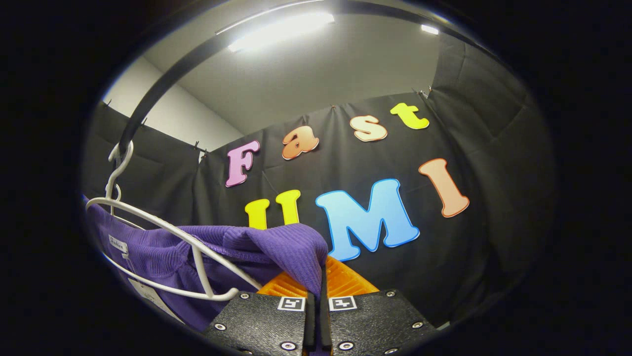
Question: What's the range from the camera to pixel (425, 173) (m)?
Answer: 0.529 metres

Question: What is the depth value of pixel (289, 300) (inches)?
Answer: 2.5 inches

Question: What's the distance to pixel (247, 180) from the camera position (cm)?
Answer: 82.1 centimetres

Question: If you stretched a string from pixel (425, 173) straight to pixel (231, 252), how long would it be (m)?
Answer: 0.668 metres

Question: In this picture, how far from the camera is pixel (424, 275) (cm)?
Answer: 35.6 centimetres

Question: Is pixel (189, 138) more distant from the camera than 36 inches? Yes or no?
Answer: yes

